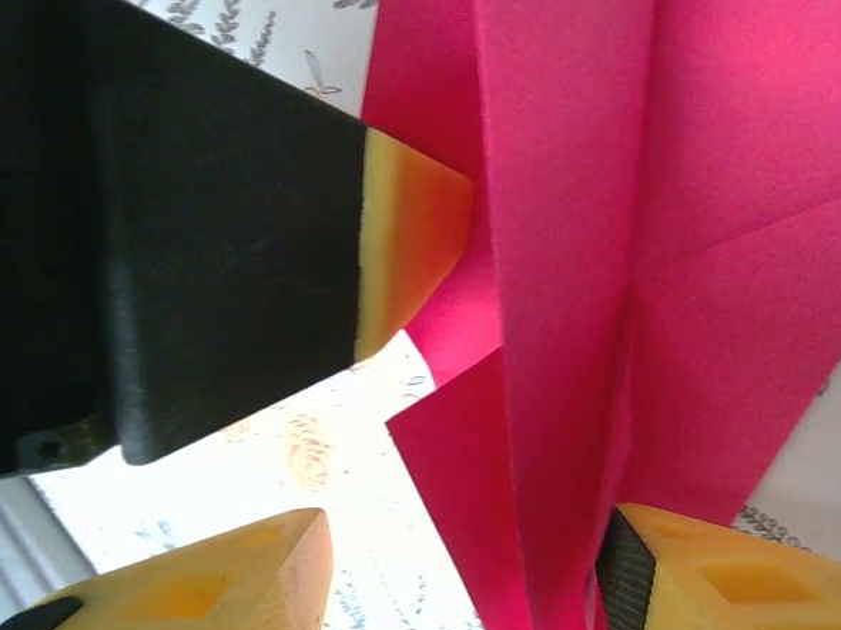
Please say if the pink sheet at 689,151 is on the left or right of the tool.
right
How far must the end effector move forward until its tips are level with the pink sheet at 689,151? I need it in cm.
3.2
In the gripper's own coordinates, how far up or down is the pink sheet at 689,151 from its approach axis? I need it in cm.
up by 5.7
